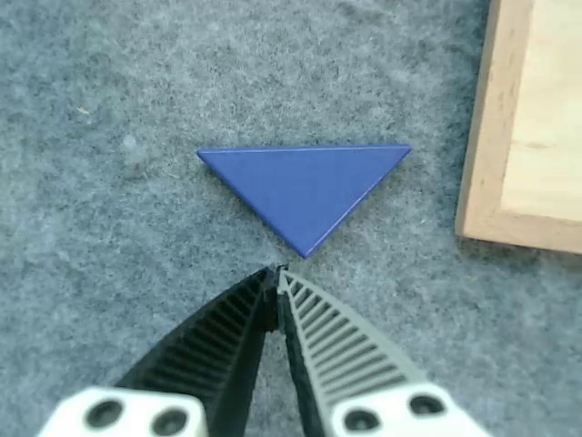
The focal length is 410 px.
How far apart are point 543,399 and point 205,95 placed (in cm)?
13.7

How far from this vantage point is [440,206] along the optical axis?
0.409 feet

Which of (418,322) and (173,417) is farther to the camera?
(418,322)

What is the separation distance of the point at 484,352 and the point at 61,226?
0.444ft

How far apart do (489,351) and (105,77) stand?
0.145 meters

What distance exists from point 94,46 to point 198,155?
0.051 m

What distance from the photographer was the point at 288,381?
124mm

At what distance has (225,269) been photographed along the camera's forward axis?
12.7 centimetres

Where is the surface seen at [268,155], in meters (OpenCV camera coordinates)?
(-0.006, -0.019, 0.121)

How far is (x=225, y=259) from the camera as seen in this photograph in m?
0.127

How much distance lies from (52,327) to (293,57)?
113 millimetres

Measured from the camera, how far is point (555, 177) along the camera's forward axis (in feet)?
0.386

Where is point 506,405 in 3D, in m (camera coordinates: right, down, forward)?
(0.064, 0.055, 0.122)

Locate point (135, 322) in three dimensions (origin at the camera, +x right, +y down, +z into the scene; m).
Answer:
(-0.048, 0.032, 0.128)

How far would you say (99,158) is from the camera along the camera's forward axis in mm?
130

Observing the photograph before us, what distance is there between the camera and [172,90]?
0.130 m

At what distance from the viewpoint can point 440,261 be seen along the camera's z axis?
12.4 centimetres

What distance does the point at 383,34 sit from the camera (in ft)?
0.417

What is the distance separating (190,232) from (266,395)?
0.179ft

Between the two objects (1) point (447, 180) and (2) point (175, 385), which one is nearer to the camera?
(2) point (175, 385)
